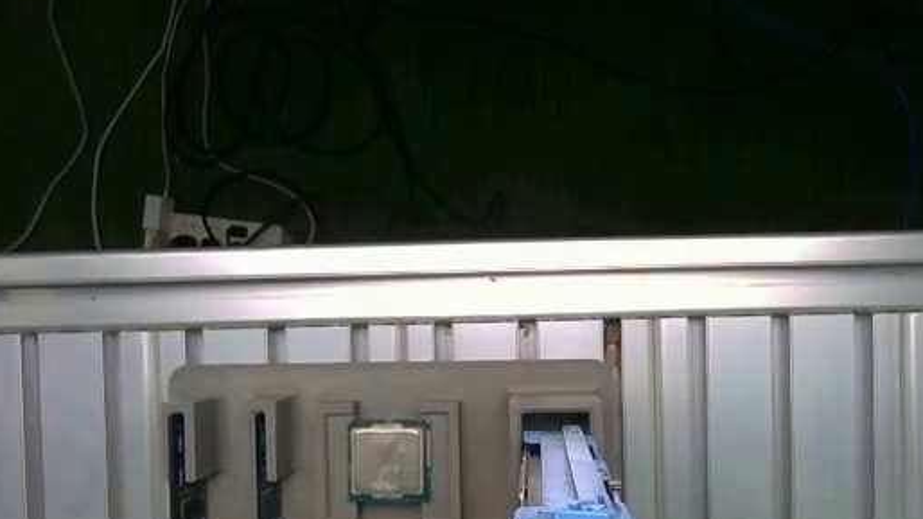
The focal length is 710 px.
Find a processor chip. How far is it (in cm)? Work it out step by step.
Location: (388, 449)
Edges: (389, 422), (389, 500)
Apparent size = 500 - 422 = 78 px
Actual size: about 3.5 cm
Distance from the camera = focal length * actual size / apparent size = 710 * 3.5 / 78 = 31.9 cm
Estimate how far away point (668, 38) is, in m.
1.17
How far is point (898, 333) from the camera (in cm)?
33.7
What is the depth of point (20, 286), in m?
0.34
